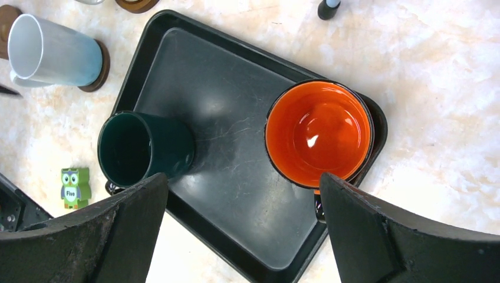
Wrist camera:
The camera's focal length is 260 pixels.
Would you agree or disagree that, from the camera's view, the dark green mug near column 151, row 144 is not on the gripper's left? -> disagree
Suppose the small orange-red cup near column 318, row 132 and the dark green mug near column 151, row 144 swapped positions. From the camera's view, which side of the dark green mug near column 151, row 144 would the small orange-red cup near column 318, row 132 sit on, right or left? -> left
Would a rule saying the gripper must be to the right of the small orange-red cup near column 318, row 132, in the camera's view, be satisfied? -> no
